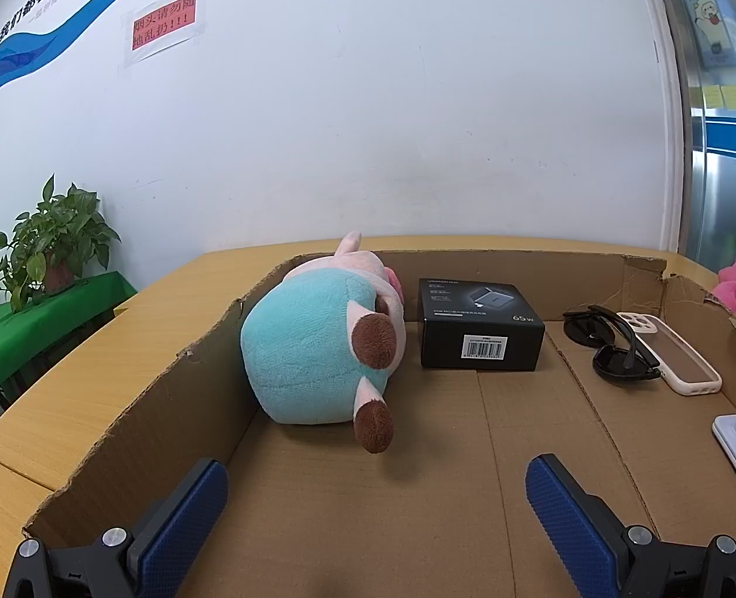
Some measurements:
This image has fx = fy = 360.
How do the spot at pixel (94,173) and the spot at pixel (141,471) compare, which is closer to the camera?
a: the spot at pixel (94,173)
b: the spot at pixel (141,471)
b
Which one is more in the foreground, the spot at pixel (247,501) or the spot at pixel (636,301)?
a: the spot at pixel (636,301)
b: the spot at pixel (247,501)
b
Out of the spot at pixel (274,51) and the spot at pixel (537,405), which is closer in?
a: the spot at pixel (537,405)
b: the spot at pixel (274,51)
a
Kindly provide the distance between the spot at pixel (94,173) and the spot at pixel (141,471).
a: 1.17 meters
b: 0.83 meters
c: 0.59 meters
a
how far apart the spot at pixel (274,51) and the spot at pixel (537,405)
a: 0.48 meters
b: 0.93 meters
c: 0.25 meters
d: 1.82 meters
b
How far from the camera would you say the spot at pixel (637,228) is?
a: 0.80 meters
b: 0.43 meters
a
How far would I have to move to get from the spot at pixel (637,228) to the spot at pixel (636,301) in a straight line?
a: 0.67 meters
b: 1.18 meters
c: 0.38 meters
d: 0.21 meters
a
